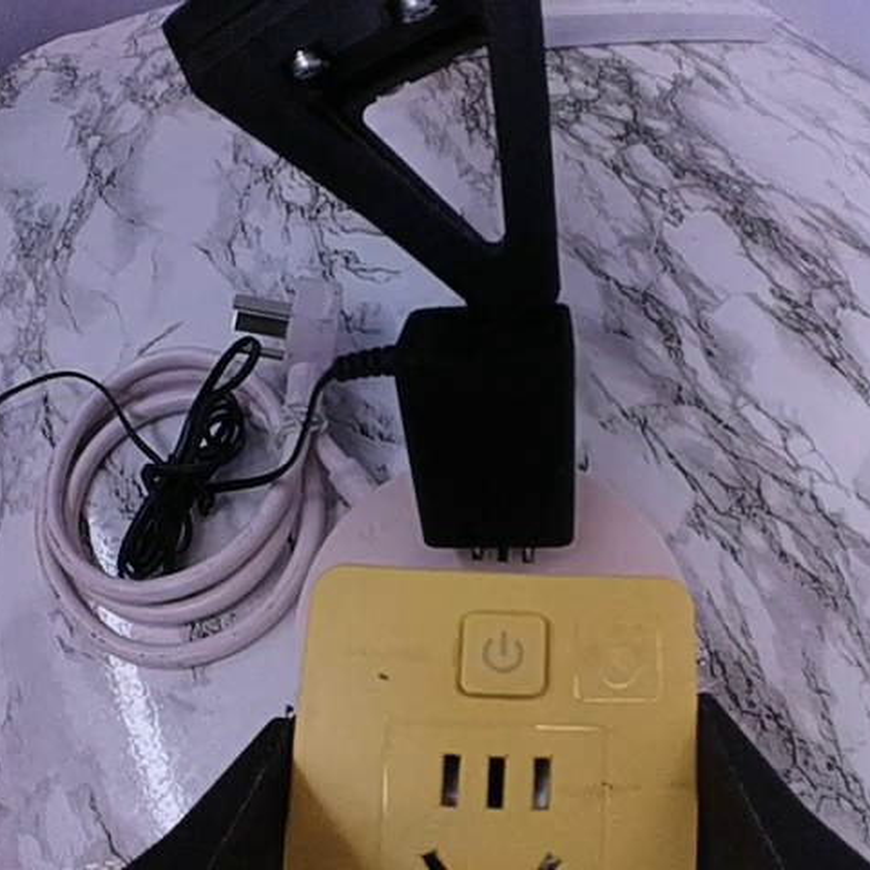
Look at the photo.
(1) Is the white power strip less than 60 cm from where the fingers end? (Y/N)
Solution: Y
